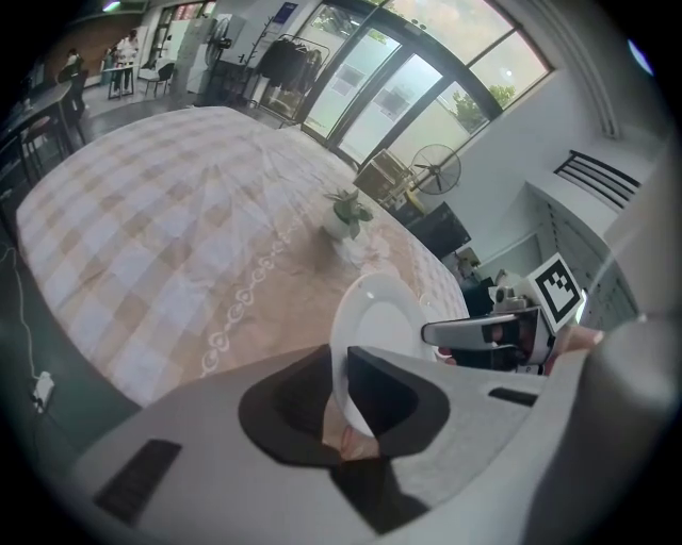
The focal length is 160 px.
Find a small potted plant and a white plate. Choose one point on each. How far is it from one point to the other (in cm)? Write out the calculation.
Small potted plant: at (342, 220), depth: about 23.7 cm
White plate: at (379, 313), depth: about 14.6 cm
Gap across the image: about 12.0 cm
Depth gap = 23.7 - 14.6 = 9.1 cm
Straight-line distance = sqrt(gap across the image^2 + depth gap^2) = sqrt(12.0^2 + 9.1^2) = 15.1 cm
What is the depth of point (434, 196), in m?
2.380
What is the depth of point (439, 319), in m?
0.360
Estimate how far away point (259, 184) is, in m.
0.238
